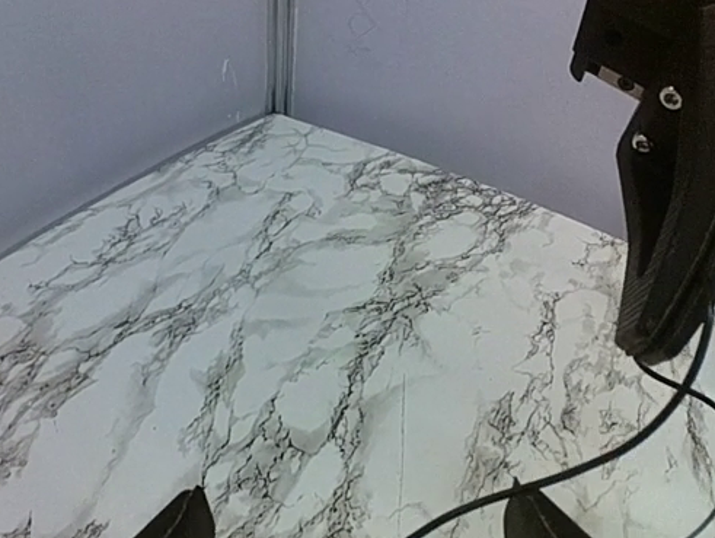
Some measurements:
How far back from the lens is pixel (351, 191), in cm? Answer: 57.5
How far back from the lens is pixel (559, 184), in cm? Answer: 61.2
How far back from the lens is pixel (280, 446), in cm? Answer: 31.7
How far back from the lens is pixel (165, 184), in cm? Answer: 56.0
